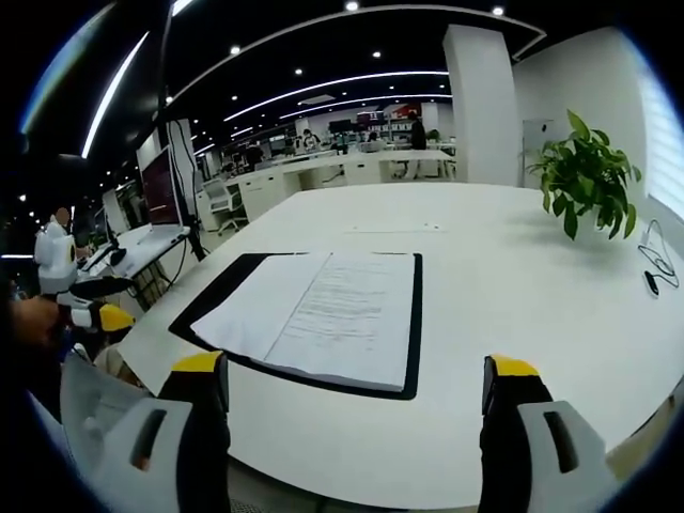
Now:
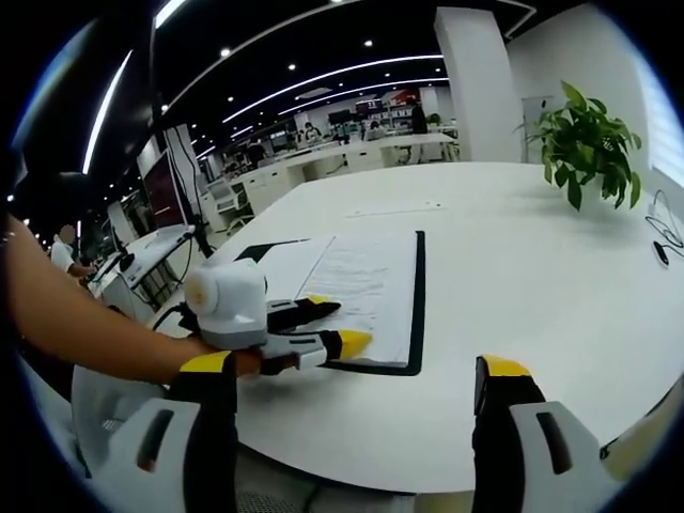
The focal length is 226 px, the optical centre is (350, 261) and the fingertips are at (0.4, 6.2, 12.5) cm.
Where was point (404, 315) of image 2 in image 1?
[401, 339]
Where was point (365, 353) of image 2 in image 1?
[361, 375]
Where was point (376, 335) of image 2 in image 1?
[373, 357]
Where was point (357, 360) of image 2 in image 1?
[353, 382]
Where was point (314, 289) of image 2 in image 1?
[311, 306]
